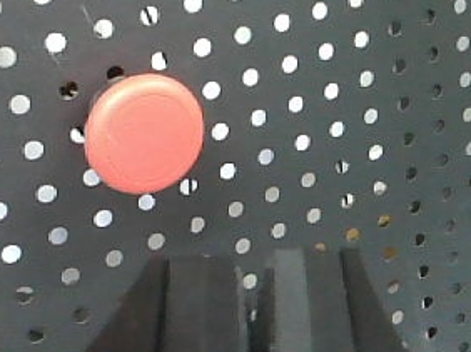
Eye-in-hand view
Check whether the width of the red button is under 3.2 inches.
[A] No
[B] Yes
B
